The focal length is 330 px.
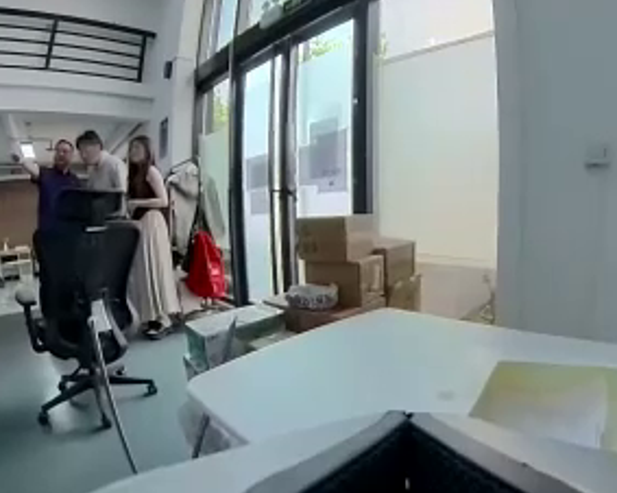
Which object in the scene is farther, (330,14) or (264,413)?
(330,14)

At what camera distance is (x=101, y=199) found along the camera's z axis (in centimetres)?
142.1

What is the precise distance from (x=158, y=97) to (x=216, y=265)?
8.327ft

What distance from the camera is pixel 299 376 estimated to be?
0.554m

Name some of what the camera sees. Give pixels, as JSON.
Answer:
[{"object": "paper", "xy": [546, 402]}]

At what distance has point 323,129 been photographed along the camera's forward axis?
2.252 metres

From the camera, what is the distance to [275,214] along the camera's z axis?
104.11 inches

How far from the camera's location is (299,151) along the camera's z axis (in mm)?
2457

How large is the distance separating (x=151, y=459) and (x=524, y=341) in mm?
1601

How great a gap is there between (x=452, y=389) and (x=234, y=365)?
15.60 inches

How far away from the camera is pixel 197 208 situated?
2989 mm

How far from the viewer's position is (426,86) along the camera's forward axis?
1661mm

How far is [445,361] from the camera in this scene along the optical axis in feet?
1.798

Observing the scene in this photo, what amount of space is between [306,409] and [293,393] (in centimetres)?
5.1

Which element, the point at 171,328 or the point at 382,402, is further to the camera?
the point at 171,328

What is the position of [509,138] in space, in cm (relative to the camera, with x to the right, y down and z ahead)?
(73.7, -42.4, 105.9)

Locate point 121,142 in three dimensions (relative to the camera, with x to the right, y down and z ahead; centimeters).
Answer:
(-276.9, -147.7, 466.6)

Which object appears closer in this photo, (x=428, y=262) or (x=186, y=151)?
(x=428, y=262)
